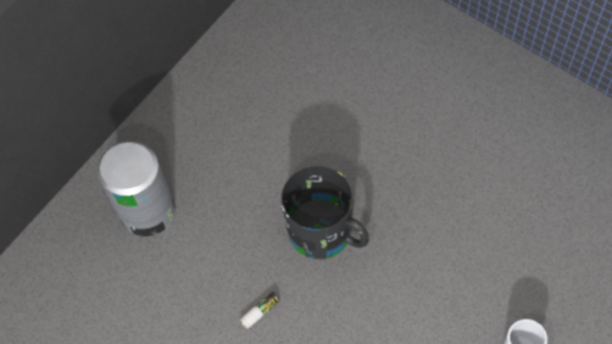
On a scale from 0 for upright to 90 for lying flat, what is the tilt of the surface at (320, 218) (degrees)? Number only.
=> 90
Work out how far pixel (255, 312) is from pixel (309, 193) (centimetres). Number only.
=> 15.8
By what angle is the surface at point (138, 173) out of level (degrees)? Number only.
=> 0
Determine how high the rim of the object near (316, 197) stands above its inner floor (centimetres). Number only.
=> 8.4
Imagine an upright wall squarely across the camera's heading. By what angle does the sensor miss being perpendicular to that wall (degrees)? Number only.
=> 28
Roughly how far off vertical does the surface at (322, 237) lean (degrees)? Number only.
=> 1
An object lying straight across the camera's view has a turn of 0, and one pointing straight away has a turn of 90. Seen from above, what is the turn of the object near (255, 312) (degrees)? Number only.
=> 42
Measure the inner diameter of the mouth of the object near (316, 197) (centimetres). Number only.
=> 7.8
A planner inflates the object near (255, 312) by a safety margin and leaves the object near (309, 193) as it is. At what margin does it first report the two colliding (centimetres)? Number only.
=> 6.0
